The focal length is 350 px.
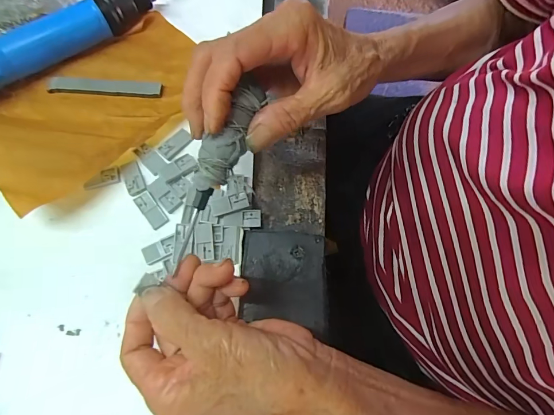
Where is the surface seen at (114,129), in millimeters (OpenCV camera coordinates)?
(-133, -64, 290)

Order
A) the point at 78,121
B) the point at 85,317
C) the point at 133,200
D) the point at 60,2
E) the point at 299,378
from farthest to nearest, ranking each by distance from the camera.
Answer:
the point at 60,2
the point at 78,121
the point at 133,200
the point at 85,317
the point at 299,378

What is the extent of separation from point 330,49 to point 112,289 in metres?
0.21

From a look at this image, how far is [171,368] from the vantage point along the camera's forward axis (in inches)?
7.06

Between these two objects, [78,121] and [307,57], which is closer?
[307,57]

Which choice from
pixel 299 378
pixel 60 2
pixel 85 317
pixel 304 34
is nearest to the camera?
pixel 299 378

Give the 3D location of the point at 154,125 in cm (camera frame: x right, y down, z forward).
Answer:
(-9.9, -6.6, 28.5)

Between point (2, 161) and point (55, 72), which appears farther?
point (55, 72)

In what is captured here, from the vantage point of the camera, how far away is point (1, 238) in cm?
25.4

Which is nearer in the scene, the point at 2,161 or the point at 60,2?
the point at 2,161

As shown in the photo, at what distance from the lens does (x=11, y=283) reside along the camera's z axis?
24.6 cm

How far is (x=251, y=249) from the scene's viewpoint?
0.25m

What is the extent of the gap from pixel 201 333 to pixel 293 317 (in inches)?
3.30

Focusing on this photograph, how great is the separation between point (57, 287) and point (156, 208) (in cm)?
8.5

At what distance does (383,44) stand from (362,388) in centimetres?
20.0

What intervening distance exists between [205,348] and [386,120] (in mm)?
313

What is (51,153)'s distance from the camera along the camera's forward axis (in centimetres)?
27.0

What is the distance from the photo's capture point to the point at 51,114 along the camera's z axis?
0.973 feet

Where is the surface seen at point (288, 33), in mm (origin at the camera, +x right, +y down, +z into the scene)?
(6, -88, 179)

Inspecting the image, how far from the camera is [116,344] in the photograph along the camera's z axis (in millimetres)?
232

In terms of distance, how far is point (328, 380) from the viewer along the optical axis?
6.52 inches

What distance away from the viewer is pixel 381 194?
328 mm

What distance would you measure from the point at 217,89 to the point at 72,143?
168 millimetres
